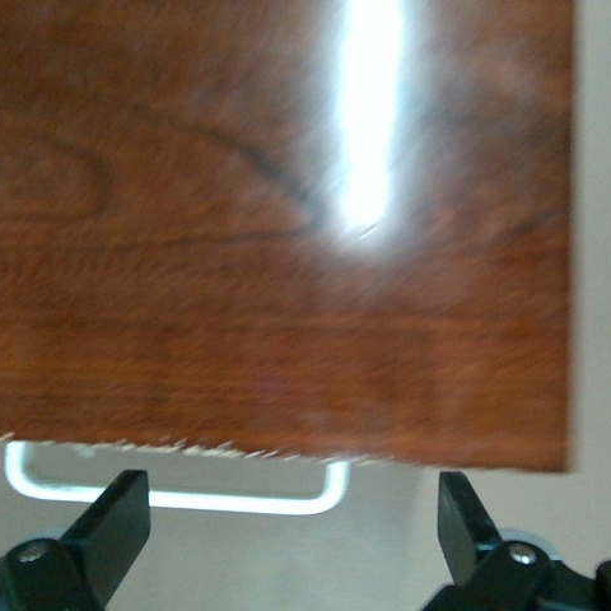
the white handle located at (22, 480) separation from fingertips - 32 cm
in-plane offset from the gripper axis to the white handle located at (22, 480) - left 22 cm, then down 9 cm
